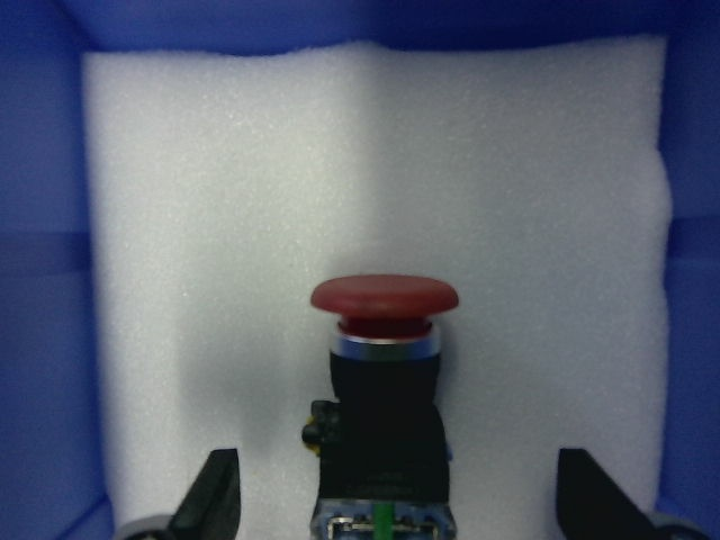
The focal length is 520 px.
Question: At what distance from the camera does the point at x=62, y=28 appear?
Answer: 147 millimeters

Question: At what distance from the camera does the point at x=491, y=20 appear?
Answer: 145 millimeters

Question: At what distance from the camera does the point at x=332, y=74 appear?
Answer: 153 millimeters

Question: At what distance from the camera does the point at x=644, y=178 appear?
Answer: 150 millimeters

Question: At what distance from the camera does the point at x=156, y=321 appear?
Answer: 161 millimeters

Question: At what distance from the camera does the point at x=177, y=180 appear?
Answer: 158 millimeters

